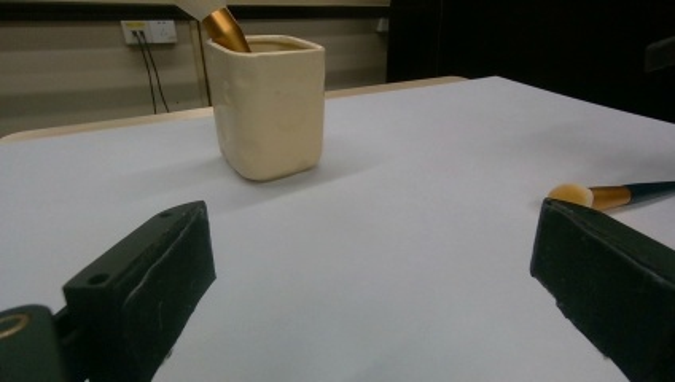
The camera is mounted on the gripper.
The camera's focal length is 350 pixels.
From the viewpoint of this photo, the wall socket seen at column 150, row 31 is 1233 mm away.
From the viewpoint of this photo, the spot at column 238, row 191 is 291 mm away.
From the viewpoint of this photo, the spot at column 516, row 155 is 384 mm away.
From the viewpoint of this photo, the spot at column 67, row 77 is 1162 mm away.
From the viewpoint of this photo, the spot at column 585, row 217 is 75 mm away.
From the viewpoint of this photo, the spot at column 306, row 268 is 219 mm away.
